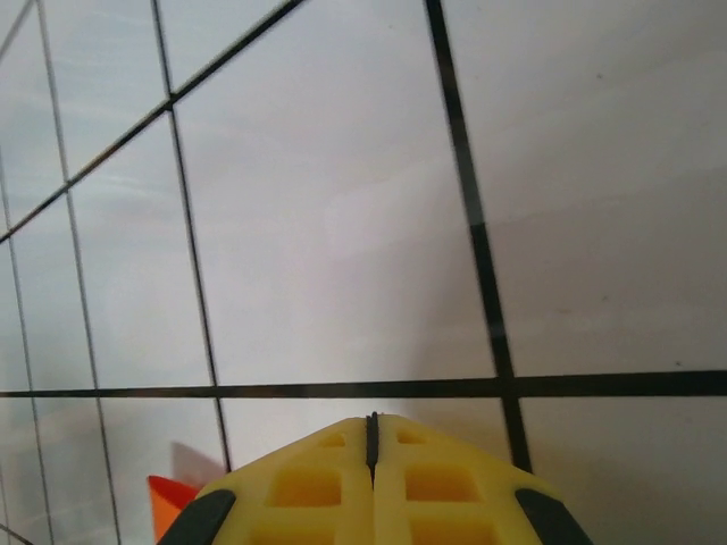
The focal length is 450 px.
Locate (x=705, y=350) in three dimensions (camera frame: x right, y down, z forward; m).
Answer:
(0.052, 0.011, 0.068)

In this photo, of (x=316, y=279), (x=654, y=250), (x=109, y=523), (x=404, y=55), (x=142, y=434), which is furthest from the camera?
(x=109, y=523)

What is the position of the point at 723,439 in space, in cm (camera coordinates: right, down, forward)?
(5.4, 2.5, 6.7)

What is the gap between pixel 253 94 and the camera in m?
0.126

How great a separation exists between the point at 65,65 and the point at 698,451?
265 mm

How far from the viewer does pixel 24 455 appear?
28.9 cm

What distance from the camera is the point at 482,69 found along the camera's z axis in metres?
0.086

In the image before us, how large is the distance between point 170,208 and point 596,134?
136mm

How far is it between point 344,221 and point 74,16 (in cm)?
18.1

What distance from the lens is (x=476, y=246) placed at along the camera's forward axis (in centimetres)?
8.9

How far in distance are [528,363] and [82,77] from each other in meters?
0.217

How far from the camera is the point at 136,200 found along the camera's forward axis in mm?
172

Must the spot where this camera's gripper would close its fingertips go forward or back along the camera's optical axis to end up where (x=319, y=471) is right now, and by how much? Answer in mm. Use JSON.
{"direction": "back", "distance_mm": 23}

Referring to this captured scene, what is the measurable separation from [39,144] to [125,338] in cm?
12.7

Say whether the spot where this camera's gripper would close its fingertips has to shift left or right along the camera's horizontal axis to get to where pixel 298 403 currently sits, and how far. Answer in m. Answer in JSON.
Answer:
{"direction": "left", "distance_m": 0.020}

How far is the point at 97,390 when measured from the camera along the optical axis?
210mm

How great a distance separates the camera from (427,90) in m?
0.093

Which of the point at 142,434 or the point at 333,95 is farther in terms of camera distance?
the point at 142,434

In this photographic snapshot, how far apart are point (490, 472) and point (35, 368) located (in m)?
0.291

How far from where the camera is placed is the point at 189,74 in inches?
5.71

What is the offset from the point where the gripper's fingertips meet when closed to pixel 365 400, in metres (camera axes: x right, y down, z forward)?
(-0.002, -0.004, 0.017)

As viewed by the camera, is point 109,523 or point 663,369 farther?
point 109,523

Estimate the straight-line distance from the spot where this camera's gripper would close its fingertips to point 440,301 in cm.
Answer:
3.3

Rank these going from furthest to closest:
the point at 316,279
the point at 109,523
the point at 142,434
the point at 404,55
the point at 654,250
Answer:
the point at 109,523 > the point at 142,434 > the point at 316,279 > the point at 404,55 > the point at 654,250

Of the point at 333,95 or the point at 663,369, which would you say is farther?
the point at 333,95

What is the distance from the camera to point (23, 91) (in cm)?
24.1

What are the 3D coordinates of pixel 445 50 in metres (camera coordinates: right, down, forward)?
(0.017, -0.046, 0.090)
